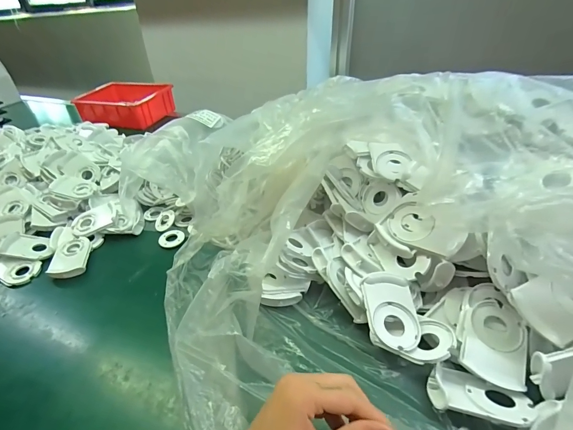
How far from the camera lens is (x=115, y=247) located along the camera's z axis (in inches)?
21.89

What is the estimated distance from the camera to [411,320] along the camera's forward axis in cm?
37.4

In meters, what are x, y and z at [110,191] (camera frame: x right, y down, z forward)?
(-0.375, -0.049, 0.650)

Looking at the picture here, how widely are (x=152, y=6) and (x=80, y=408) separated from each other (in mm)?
1629

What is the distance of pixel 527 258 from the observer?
310 mm

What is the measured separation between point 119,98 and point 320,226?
1.136 meters

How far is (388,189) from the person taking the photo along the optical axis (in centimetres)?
49.3

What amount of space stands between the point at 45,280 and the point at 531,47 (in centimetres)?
232.8

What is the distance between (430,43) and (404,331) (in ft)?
4.777

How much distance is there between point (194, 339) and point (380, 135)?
1.050 ft

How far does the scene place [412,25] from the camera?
140.7cm

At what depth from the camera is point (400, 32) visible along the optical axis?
4.688 ft

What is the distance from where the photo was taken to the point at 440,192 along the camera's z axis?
38.1 centimetres

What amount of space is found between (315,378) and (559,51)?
2181mm

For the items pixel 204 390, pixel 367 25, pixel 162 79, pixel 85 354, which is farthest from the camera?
pixel 162 79

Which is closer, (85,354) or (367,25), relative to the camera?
(85,354)

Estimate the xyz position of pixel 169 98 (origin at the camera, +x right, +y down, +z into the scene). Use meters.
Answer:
(-0.417, -0.410, 1.103)

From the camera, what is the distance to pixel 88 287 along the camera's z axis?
1.585ft

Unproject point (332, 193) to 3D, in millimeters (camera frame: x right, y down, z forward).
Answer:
(65, -31, 486)

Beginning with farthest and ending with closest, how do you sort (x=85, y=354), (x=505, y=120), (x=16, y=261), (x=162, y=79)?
(x=162, y=79)
(x=16, y=261)
(x=505, y=120)
(x=85, y=354)

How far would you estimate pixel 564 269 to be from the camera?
0.290 meters

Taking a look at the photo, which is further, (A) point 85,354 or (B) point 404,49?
(B) point 404,49

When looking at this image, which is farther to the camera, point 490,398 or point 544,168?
point 544,168
